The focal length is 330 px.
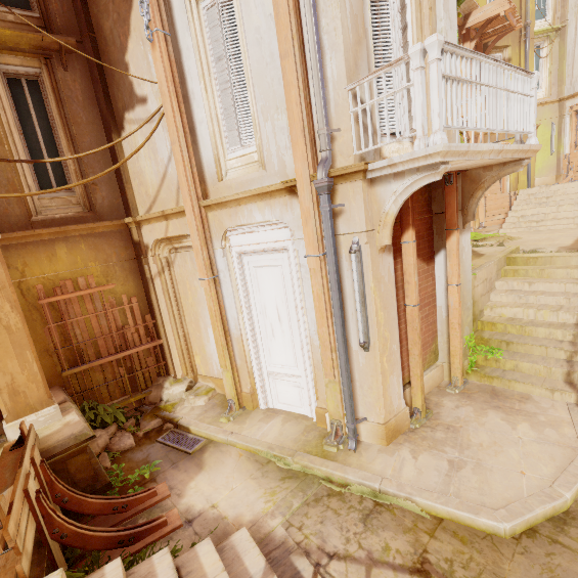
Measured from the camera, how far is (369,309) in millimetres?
5145

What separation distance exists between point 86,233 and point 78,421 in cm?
402

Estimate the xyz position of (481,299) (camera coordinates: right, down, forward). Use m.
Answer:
(4.72, 0.27, 8.27)

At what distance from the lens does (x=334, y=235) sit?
16.0ft

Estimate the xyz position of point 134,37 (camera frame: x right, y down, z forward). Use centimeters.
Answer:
(-308, -498, 653)

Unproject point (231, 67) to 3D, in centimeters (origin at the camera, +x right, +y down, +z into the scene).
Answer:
(-103, -394, 591)

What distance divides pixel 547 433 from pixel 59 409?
8151mm

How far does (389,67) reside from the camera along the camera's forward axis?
13.6ft

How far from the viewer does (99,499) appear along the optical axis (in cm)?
482

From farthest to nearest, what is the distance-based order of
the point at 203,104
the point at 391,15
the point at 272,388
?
the point at 272,388 > the point at 203,104 > the point at 391,15

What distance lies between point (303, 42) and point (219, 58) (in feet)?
6.87

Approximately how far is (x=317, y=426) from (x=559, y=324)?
5.67 metres

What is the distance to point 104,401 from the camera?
754 centimetres

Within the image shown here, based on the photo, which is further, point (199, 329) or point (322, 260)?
point (199, 329)

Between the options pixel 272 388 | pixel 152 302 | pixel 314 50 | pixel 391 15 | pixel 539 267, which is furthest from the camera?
pixel 539 267

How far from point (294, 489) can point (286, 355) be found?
2394 mm

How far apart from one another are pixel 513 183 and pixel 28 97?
66.8ft

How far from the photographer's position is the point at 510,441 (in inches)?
210

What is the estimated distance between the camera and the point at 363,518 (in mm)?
4495

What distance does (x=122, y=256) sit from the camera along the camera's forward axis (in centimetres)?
762

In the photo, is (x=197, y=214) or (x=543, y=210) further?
(x=543, y=210)

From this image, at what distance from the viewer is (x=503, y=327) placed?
7.78m
